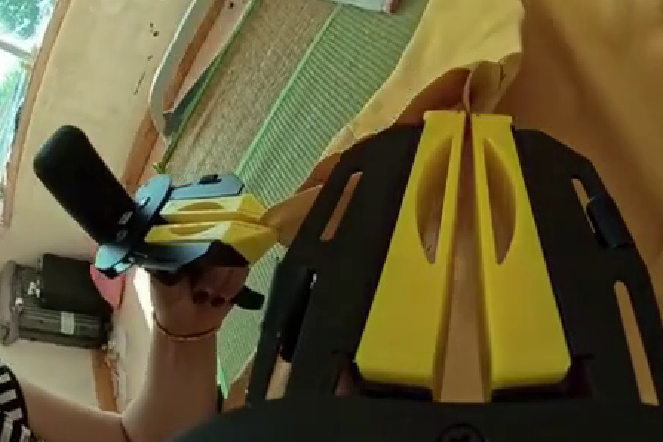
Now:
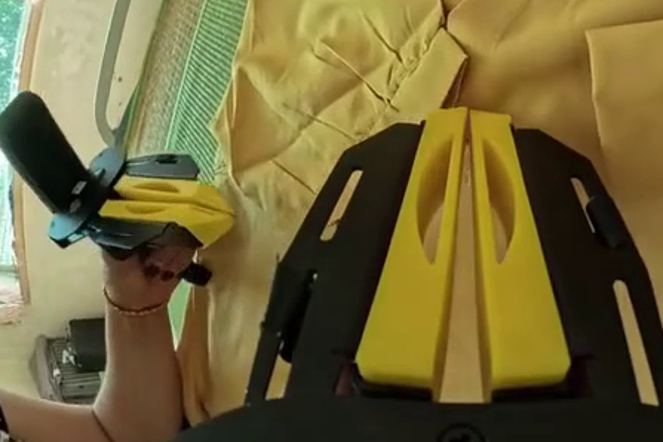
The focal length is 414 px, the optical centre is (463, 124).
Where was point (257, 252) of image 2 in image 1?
hidden
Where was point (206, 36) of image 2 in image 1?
[320, 74]
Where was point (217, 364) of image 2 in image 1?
hidden
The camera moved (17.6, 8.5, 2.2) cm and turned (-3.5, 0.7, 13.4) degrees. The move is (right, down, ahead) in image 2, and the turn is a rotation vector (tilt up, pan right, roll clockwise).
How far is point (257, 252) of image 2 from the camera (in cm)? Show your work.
Same point in image 1: hidden, so can't triangulate
Depth by eye: about 40.9 cm
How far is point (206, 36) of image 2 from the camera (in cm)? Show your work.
Same point in image 1: (320, 74)
Lens distortion: too large to triangulate
Depth by eye: about 61.0 cm
